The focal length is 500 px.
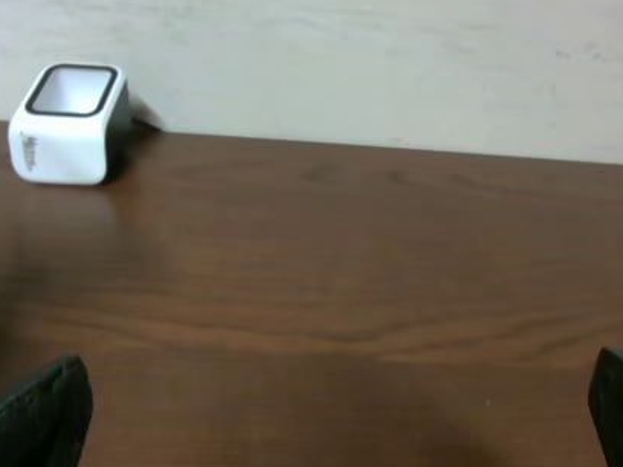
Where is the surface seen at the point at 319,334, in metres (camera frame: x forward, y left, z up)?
(0.334, -0.006, -0.068)

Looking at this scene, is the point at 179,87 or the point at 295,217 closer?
the point at 295,217

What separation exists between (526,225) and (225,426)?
1.103ft

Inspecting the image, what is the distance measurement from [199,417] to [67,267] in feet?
0.572

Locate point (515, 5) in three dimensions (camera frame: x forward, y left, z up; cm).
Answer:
(50.5, -21.6, 24.2)

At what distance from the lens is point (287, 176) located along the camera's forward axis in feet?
1.710

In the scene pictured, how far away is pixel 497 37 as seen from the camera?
523 mm

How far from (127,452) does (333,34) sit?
0.443 m

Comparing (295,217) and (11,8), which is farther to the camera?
(11,8)

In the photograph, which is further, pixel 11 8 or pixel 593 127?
pixel 593 127

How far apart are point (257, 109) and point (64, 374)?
0.520m

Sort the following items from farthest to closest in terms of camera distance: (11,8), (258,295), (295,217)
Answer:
(11,8)
(295,217)
(258,295)

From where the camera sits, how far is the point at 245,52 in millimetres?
546

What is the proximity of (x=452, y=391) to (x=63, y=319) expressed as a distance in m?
0.254

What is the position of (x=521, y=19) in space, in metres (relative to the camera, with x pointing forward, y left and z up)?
(0.511, -0.225, 0.230)

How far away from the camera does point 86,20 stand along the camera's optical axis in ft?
1.755

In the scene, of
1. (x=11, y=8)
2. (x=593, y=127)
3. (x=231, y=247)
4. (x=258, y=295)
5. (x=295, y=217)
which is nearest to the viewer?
(x=258, y=295)

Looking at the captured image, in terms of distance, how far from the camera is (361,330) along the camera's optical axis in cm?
33.9

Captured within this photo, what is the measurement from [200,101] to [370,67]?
200mm

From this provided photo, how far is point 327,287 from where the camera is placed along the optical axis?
1.227 ft

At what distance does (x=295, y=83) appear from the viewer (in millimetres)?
562

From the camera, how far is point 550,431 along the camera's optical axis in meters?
0.278

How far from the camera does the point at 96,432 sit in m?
0.267
